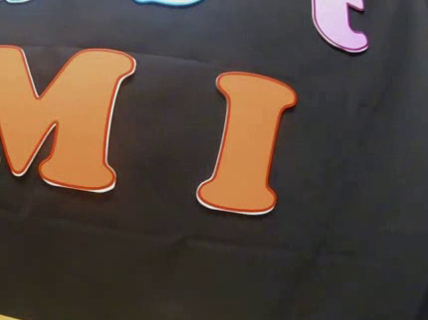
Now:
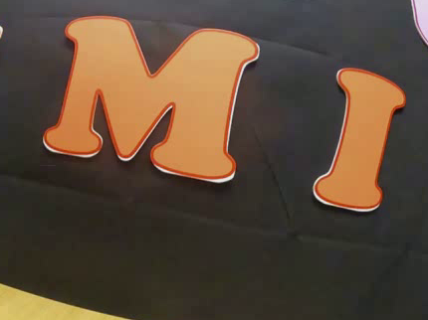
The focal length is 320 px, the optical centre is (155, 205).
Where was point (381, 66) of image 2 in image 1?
[269, 66]
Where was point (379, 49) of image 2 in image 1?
[268, 49]
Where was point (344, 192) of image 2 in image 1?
[231, 196]
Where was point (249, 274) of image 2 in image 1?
[143, 279]
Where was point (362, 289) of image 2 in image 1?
[268, 292]
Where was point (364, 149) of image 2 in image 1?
[250, 151]
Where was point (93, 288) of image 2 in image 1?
[5, 296]
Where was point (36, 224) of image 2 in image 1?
out of view
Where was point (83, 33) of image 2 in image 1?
out of view
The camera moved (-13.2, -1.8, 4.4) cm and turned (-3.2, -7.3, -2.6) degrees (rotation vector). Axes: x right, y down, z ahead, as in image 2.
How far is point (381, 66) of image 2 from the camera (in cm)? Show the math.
In image 1: (269, 66)
Lens distortion: too large to triangulate
Estimated depth ≈ 44.4 cm
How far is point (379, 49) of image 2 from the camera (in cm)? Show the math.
In image 1: (268, 49)
Lens distortion: too large to triangulate
Estimated depth ≈ 43.6 cm
